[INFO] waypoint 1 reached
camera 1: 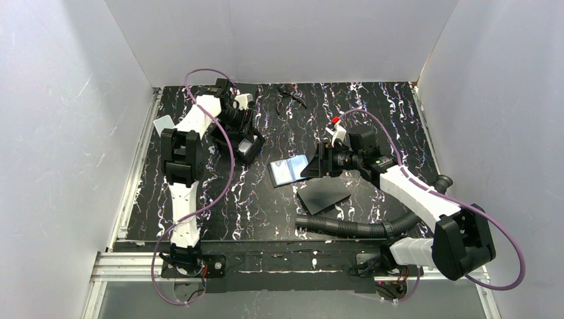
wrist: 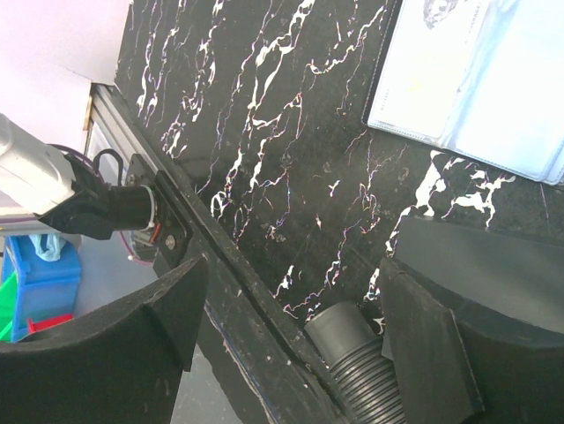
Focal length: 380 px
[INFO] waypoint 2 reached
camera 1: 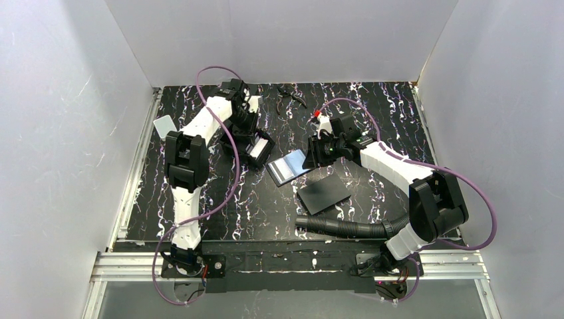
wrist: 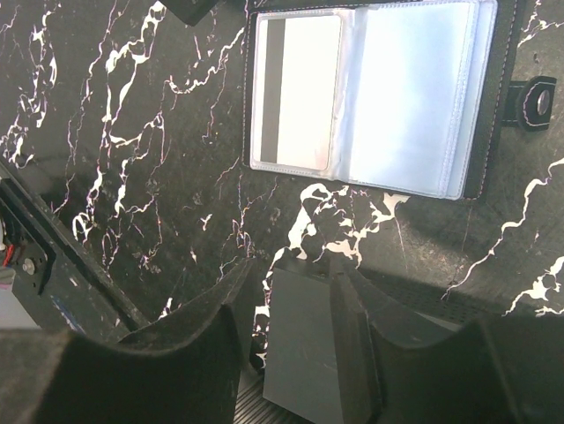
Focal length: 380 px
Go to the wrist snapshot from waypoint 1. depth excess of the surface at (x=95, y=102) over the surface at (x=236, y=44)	325 mm.
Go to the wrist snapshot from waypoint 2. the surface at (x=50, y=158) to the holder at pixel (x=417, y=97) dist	373 mm.
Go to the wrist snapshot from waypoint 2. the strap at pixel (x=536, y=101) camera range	177 mm.
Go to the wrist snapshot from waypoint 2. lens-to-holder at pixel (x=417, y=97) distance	195 mm.
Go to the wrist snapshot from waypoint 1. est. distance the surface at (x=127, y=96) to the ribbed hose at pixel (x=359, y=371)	560 mm.
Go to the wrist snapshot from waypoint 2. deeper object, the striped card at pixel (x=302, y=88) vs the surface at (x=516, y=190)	The striped card at pixel (x=302, y=88).
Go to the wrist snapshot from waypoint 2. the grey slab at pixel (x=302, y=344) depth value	242 mm.
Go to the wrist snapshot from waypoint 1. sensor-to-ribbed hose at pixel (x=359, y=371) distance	262 mm.
